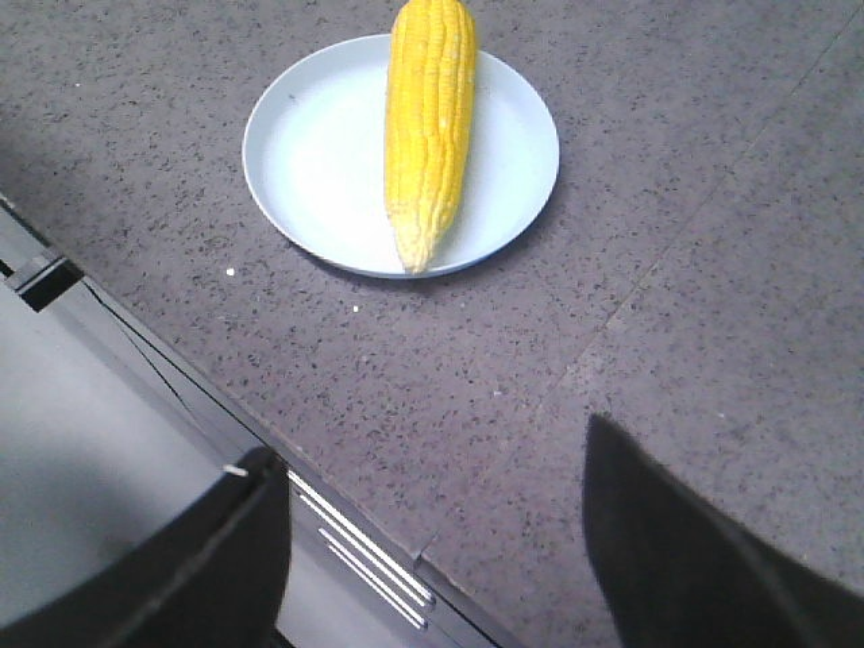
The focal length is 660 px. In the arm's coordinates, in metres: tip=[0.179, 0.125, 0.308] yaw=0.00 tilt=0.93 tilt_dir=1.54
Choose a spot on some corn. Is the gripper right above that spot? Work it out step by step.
Corn: at (434, 46)
Spot straight below the gripper: (431, 635)
Error right in the image ~ 0.005 m
Error up in the image ~ 0.286 m
Image right, in the arm's axes = (cos(yaw), sin(yaw)) = (cos(0.00), sin(0.00)) = (1.000, 0.000)
Image up, in the arm's axes = (-sin(yaw), cos(yaw)) = (0.000, 1.000)
Move = error right * image right + error up * image up = 0.005 * (1.000, 0.000) + 0.286 * (0.000, 1.000) = (0.005, 0.286) m
New position = tip + move = (0.179, 0.125) + (0.005, 0.286) = (0.184, 0.411) m
Distance to move = sqrt(0.005**2 + 0.286**2) = 0.286 m
Lined up (within 0.02 m)? 0.286 >= 0.02, so no
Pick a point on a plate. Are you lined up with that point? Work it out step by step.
Plate: at (313, 138)
Spot straight below the gripper: (431, 635)
Error right in the image ~ -0.068 m
Error up in the image ~ 0.270 m
Image right, in the arm's axes = (cos(yaw), sin(yaw)) = (cos(0.00), sin(0.00)) = (1.000, 0.000)
Image up, in the arm's axes = (-sin(yaw), cos(yaw)) = (0.000, 1.000)
Move = error right * image right + error up * image up = -0.068 * (1.000, 0.000) + 0.270 * (0.000, 1.000) = (-0.068, 0.270) m
New position = tip + move = (0.179, 0.125) + (-0.068, 0.270) = (0.111, 0.395) m
Distance to move = sqrt((-0.068)**2 + 0.270**2) = 0.278 m
Lined up (within 0.02 m)? 0.278 >= 0.02, so no
